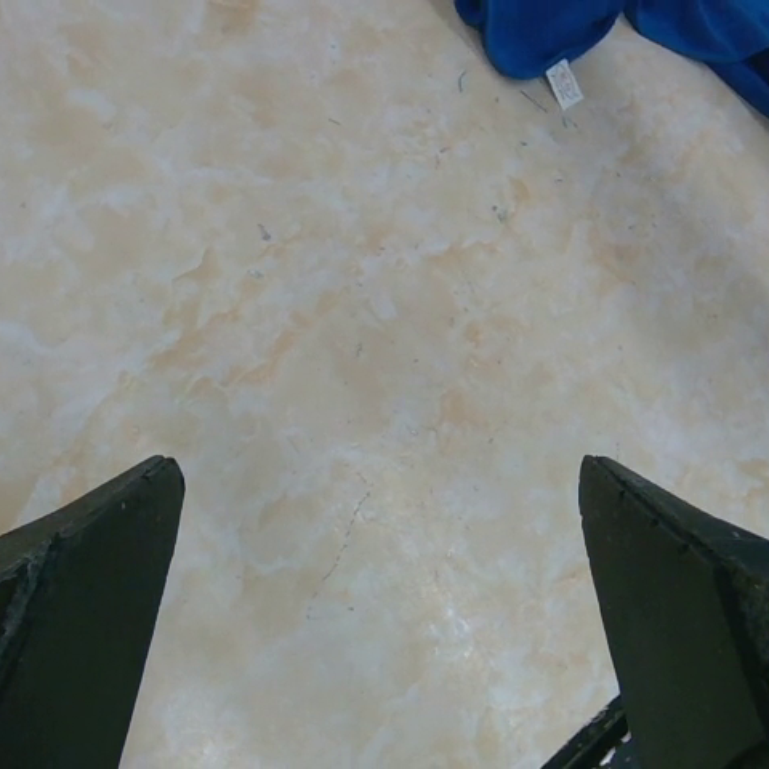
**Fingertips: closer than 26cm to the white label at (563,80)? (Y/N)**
N

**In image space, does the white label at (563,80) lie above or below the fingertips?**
above

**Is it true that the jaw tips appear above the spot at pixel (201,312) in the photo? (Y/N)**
N

